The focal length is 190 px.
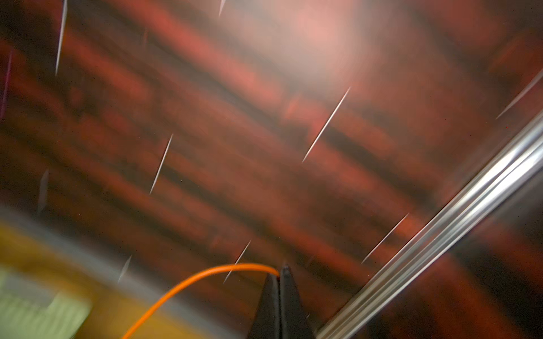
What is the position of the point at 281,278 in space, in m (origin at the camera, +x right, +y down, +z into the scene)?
(0.002, 0.045, 0.083)

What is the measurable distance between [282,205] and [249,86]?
21.3 centimetres

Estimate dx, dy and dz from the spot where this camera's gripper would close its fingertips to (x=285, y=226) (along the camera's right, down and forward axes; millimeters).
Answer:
(19, 64, 296)

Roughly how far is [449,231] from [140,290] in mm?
693

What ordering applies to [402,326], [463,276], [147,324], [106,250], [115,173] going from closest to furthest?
[463,276]
[402,326]
[115,173]
[147,324]
[106,250]

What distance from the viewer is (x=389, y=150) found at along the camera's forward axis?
0.325m

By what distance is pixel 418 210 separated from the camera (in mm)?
356

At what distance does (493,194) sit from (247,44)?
0.453 metres

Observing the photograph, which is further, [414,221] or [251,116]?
[414,221]

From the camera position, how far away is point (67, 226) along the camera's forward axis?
45.6 centimetres

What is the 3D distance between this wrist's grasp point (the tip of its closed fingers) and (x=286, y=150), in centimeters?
25.8

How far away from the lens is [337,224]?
37.9 cm

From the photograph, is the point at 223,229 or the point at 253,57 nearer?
the point at 253,57

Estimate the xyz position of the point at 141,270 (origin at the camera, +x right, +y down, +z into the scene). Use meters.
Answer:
(-0.341, 0.243, 0.475)

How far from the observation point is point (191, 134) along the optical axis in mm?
347

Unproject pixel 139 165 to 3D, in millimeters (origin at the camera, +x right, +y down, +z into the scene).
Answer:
(-277, -3, 379)

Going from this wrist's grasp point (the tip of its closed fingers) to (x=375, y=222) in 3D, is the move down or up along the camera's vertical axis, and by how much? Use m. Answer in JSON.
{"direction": "down", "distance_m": 0.051}

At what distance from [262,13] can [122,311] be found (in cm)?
62.7

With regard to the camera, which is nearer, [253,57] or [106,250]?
[253,57]

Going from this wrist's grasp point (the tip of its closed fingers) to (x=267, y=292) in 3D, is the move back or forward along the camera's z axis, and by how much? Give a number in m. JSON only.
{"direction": "back", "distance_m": 0.020}

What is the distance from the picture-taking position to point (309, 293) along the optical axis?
1.451 feet

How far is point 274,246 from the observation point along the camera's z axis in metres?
0.408

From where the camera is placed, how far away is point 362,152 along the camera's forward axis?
1.082ft

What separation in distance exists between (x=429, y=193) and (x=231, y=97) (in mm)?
387

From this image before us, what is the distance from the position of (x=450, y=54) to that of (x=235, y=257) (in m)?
0.512

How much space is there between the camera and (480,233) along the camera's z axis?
1.005ft

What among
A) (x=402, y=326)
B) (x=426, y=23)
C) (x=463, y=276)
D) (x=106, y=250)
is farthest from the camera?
(x=106, y=250)
